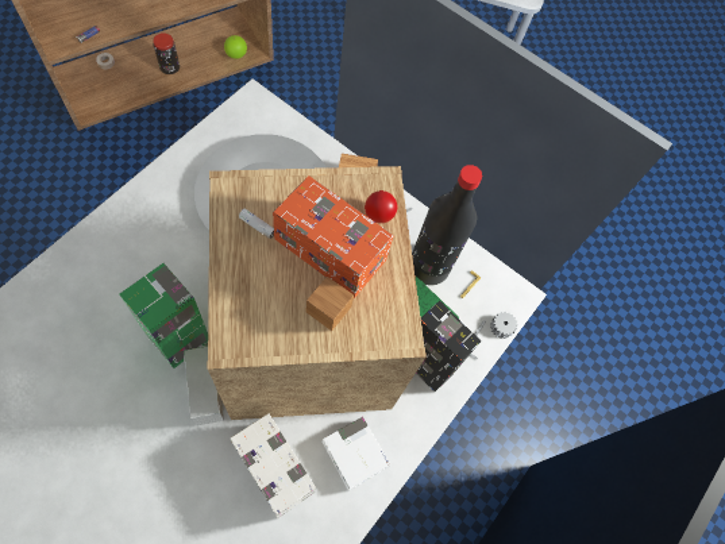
<question>camera distance: the battery @ (257, 223) less than pixel (200, 266)? Format: JSON</question>
<answer>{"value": true}</answer>
<question>Is the distance from the camera to the gear @ (504, 325) greater than the distance to pixel (560, 20)? Format: JSON</question>
<answer>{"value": false}</answer>
<question>How far away does pixel (496, 319) sit from the point where this was shot (inches)? Format: JSON</question>
<answer>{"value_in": 43.1}</answer>
<question>How far into the scene is the box @ (273, 465), counting from the camera (inches)? Format: JSON</question>
<answer>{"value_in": 35.6}</answer>
